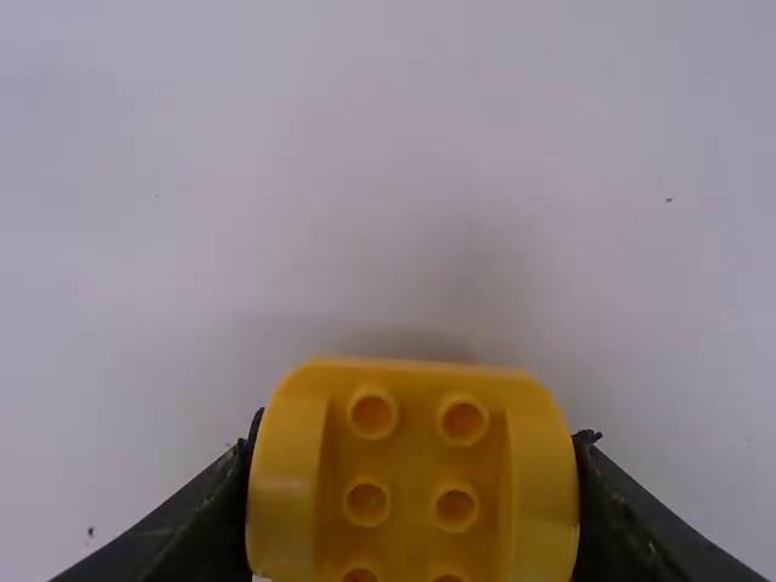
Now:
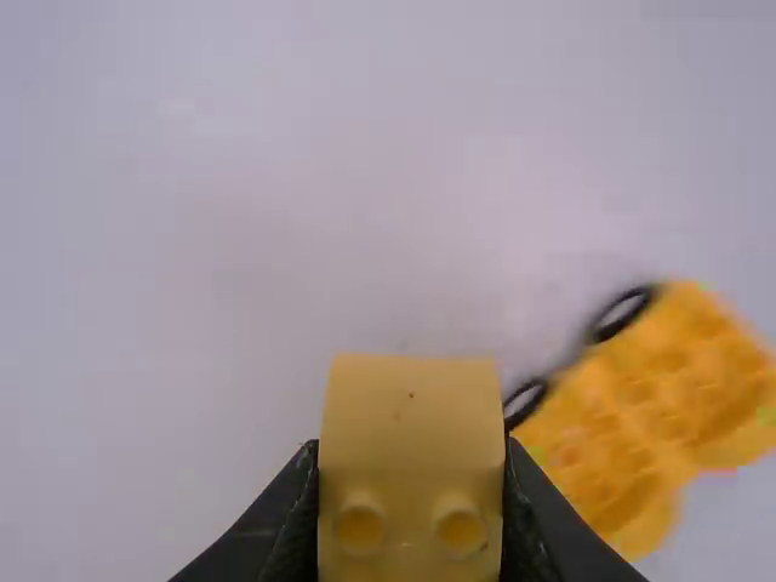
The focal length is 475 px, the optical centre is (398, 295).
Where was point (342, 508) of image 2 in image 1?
moved
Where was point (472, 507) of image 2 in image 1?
moved
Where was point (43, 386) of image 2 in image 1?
out of view
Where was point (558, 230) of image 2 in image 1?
[195, 319]
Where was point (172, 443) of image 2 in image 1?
out of view
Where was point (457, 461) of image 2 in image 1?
moved
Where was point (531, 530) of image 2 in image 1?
on the gripper
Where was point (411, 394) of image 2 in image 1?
moved
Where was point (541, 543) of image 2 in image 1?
on the gripper
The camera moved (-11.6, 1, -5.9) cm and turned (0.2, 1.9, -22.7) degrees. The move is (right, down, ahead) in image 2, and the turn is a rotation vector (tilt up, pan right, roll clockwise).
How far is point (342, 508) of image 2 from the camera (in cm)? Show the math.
Match in image 1: it moved, so can't triangulate
Depth ≈ 7.8 cm
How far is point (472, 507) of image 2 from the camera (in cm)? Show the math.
Match in image 1: it moved, so can't triangulate
Depth ≈ 7.7 cm
